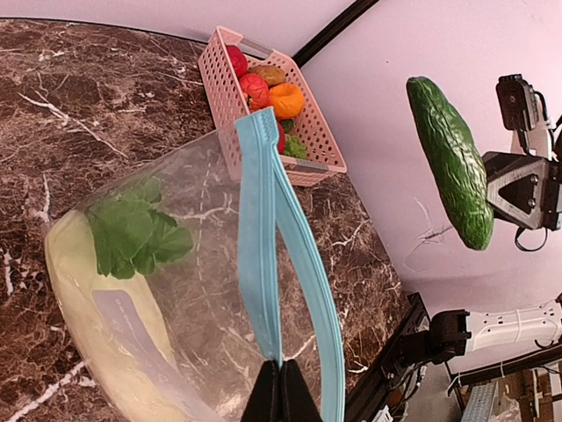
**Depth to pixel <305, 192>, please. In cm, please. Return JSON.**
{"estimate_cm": 55.2}

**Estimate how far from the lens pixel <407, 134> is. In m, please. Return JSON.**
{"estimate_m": 0.669}

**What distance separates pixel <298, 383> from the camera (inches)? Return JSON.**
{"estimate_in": 2.9}

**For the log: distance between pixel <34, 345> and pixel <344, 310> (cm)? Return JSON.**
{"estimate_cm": 44.0}

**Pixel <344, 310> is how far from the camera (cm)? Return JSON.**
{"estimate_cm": 47.7}

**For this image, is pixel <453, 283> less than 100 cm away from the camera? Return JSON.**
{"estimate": true}

